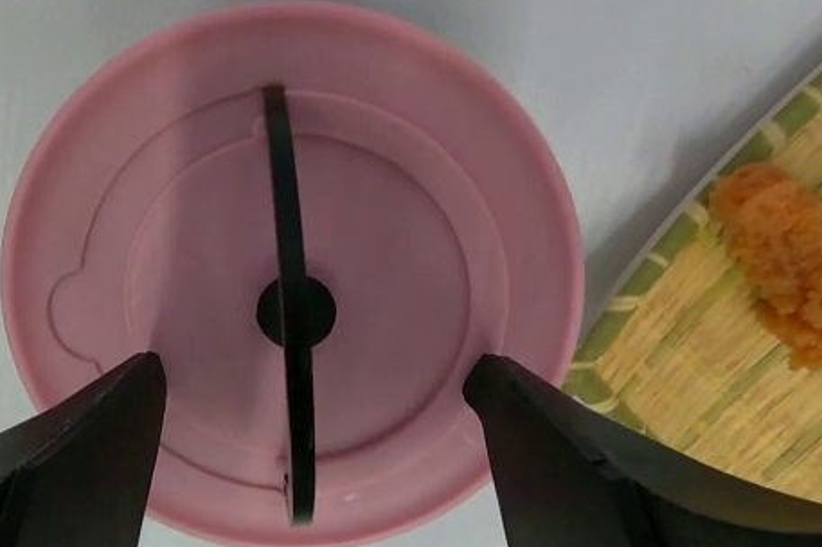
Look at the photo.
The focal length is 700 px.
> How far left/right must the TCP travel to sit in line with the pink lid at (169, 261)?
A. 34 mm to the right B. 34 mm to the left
B
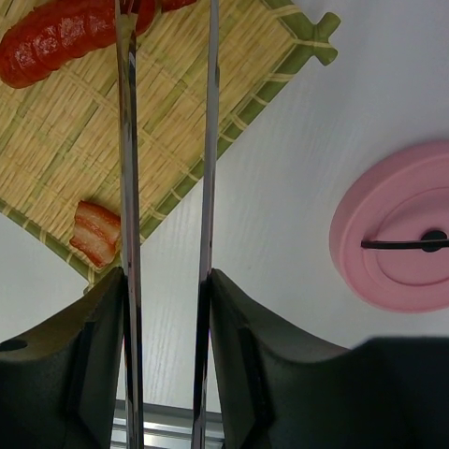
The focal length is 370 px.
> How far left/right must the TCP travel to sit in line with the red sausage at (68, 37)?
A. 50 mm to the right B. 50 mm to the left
B
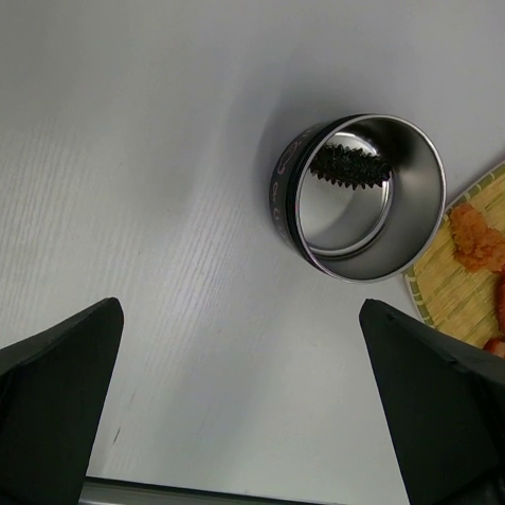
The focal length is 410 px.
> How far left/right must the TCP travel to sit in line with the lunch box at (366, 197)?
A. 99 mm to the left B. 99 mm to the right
B
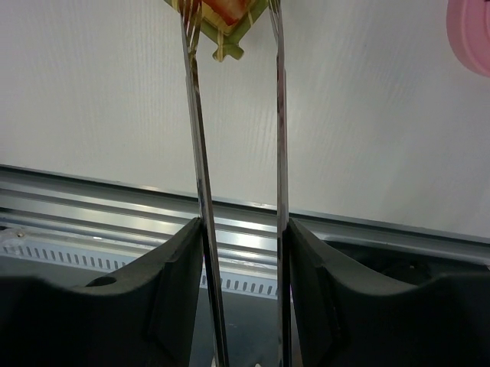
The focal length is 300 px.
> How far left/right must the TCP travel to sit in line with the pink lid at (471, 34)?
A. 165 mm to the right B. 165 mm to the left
A
